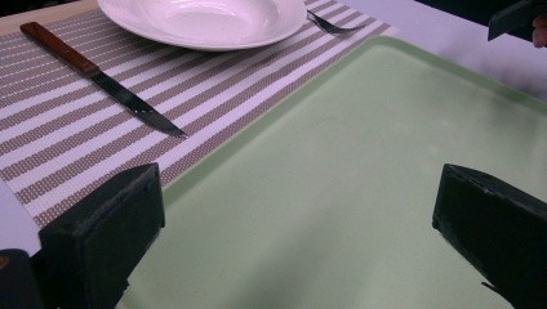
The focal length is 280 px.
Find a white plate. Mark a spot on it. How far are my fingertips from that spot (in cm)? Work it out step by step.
Where the fingertips would meet: at (297, 173), depth ≈ 11.4 cm
White plate: at (205, 25), depth ≈ 31.1 cm
Ahead = object depth - fingertip depth = 31.1 - 11.4 = 19.7 cm
Right of the fingertips ≈ -8.5 cm
Down from the fingertips ≈ -15.2 cm
Straight-line distance = √(ahead² + right² + down²) = √(19.7² + (-8.5)² + (-15.2)²) = 26.3 cm
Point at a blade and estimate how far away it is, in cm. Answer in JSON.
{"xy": [141, 110], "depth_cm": 22.1}
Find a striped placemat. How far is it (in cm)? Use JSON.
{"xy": [72, 138], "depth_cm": 19.6}
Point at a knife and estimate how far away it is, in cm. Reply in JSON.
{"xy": [43, 36], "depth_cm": 25.2}
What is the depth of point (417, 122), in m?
0.257
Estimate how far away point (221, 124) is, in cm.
22.6
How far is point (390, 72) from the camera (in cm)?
30.8
